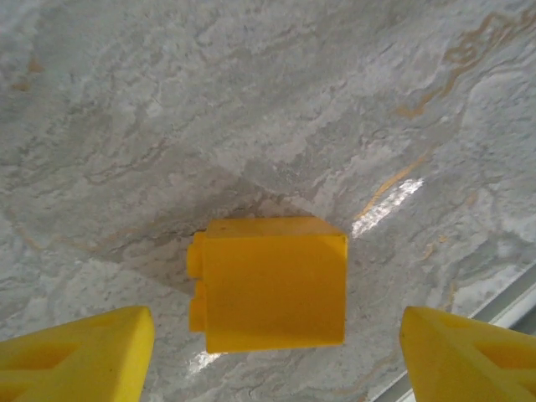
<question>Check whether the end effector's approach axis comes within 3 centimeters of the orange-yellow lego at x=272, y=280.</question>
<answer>Yes</answer>
